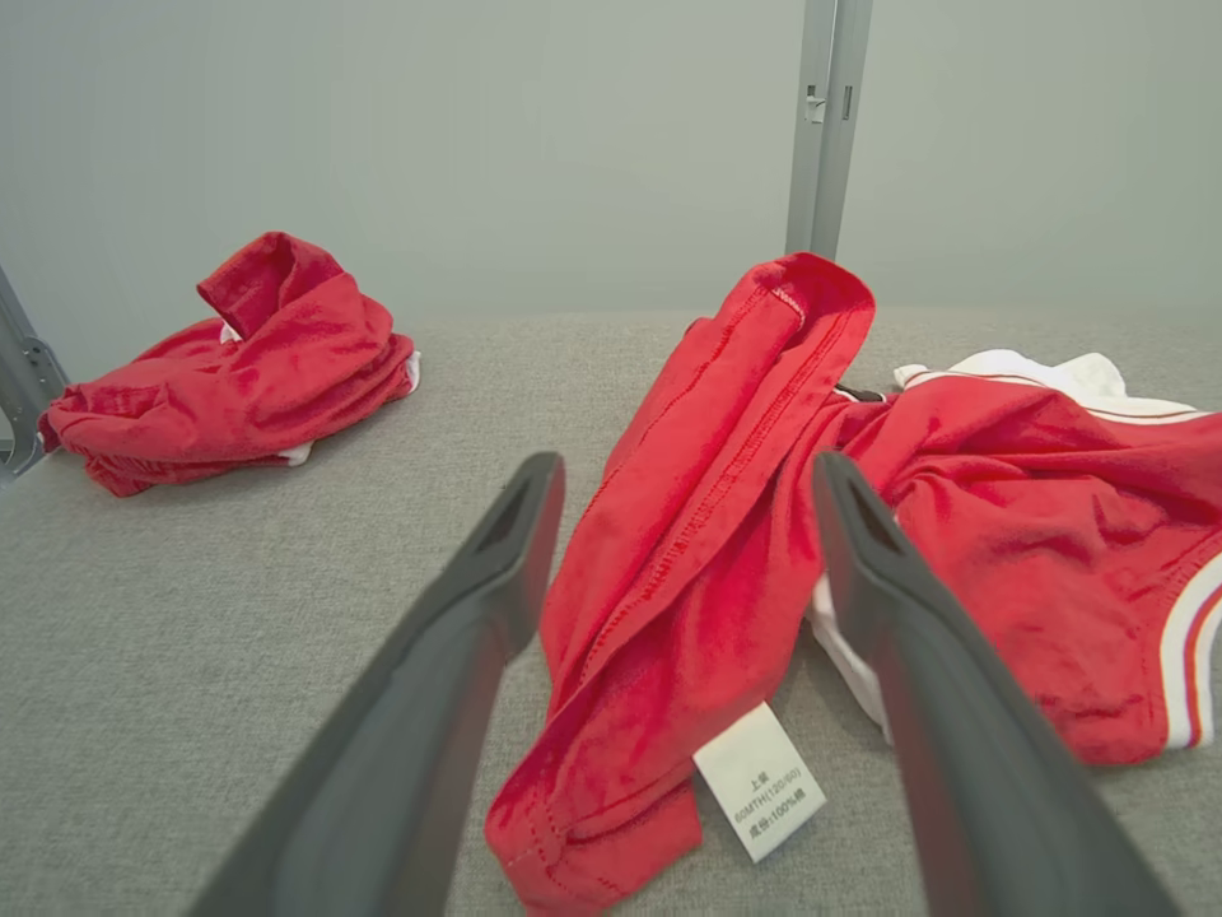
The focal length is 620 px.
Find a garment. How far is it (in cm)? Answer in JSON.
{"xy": [287, 367], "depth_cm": 29.6}
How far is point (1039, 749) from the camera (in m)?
0.060
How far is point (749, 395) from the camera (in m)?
0.236
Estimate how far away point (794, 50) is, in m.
0.584
